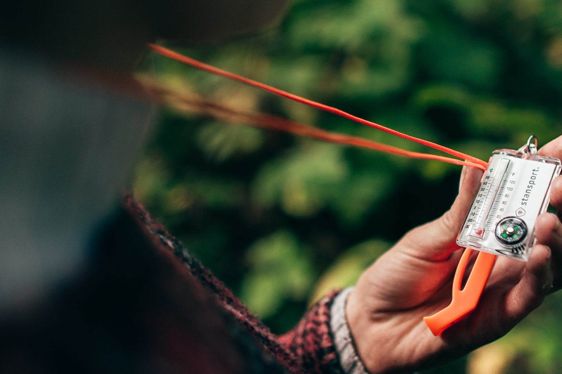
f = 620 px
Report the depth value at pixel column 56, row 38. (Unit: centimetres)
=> 17.4 cm
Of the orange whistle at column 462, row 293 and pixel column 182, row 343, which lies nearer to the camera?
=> Pixel column 182, row 343
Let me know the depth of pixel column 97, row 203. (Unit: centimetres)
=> 19.7 cm
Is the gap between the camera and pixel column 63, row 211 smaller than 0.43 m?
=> Yes
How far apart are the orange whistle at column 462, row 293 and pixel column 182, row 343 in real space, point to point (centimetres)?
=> 14.3 cm
